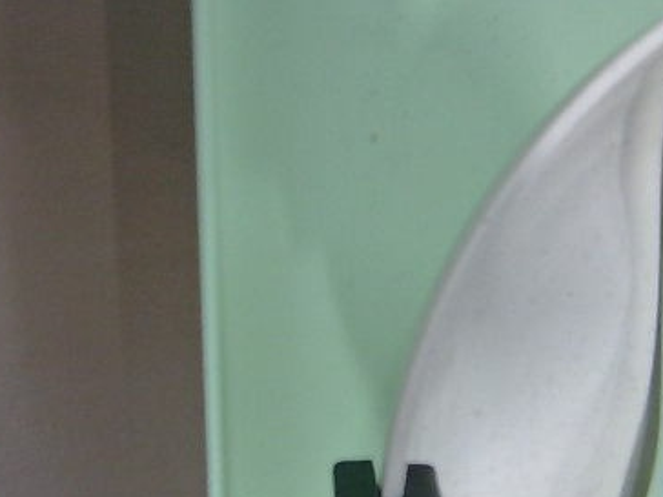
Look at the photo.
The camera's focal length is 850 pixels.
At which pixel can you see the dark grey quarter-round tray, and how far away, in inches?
Not in this picture
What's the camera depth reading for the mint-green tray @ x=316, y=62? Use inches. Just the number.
8.7
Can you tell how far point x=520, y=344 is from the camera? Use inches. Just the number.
6.9
